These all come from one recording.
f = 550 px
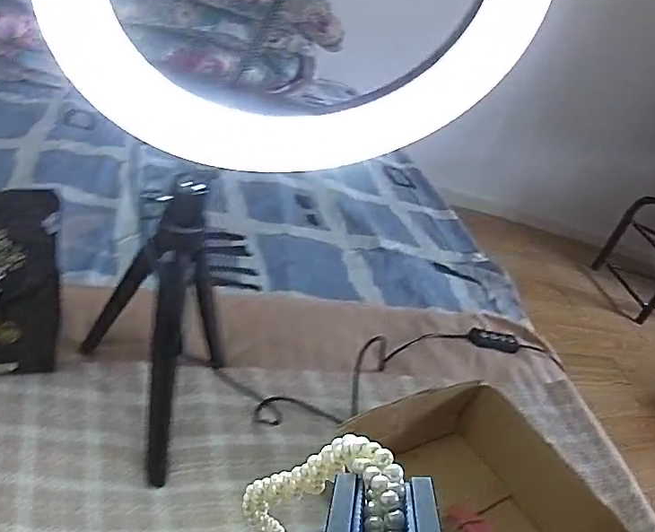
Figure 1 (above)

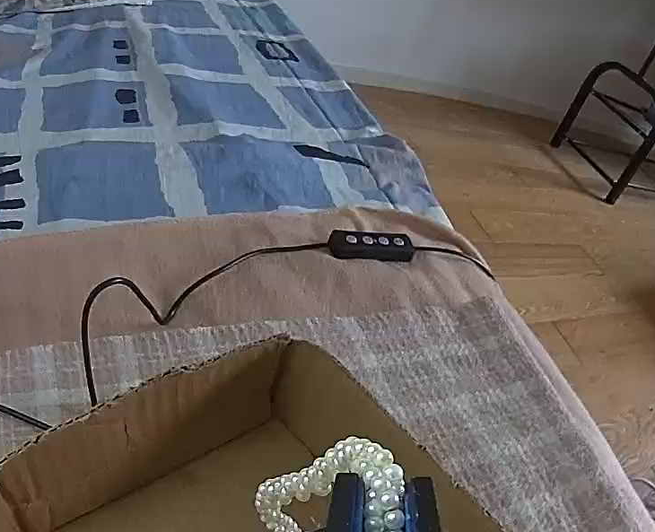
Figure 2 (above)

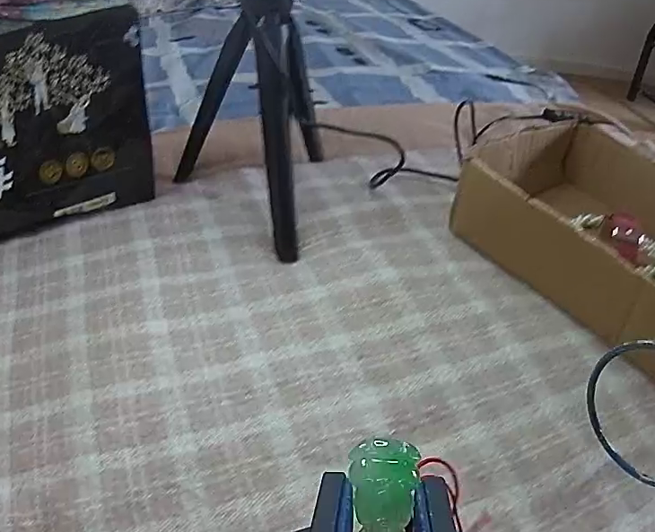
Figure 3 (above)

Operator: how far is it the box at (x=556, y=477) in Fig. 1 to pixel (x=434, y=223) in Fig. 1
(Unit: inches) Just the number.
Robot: 22.3
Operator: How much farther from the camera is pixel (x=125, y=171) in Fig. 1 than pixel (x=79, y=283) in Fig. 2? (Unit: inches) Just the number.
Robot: 15.1
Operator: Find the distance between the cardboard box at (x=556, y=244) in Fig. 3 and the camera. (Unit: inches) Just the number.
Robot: 12.4
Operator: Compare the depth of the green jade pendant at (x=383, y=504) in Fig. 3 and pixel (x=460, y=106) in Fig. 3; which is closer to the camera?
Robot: green jade pendant at (x=383, y=504) in Fig. 3
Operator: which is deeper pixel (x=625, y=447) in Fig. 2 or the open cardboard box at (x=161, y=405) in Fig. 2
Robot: pixel (x=625, y=447) in Fig. 2
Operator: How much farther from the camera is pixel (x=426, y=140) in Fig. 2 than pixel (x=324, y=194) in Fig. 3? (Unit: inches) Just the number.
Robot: 40.7
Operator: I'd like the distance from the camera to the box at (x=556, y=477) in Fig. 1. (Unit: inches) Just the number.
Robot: 15.8
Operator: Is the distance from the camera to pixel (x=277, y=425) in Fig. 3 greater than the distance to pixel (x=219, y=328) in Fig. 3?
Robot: no
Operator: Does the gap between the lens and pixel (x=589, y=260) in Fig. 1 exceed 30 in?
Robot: yes
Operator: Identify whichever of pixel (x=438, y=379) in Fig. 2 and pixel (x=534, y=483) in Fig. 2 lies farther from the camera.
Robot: pixel (x=438, y=379) in Fig. 2
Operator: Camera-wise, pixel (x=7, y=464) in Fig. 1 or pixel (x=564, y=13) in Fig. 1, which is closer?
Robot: pixel (x=7, y=464) in Fig. 1
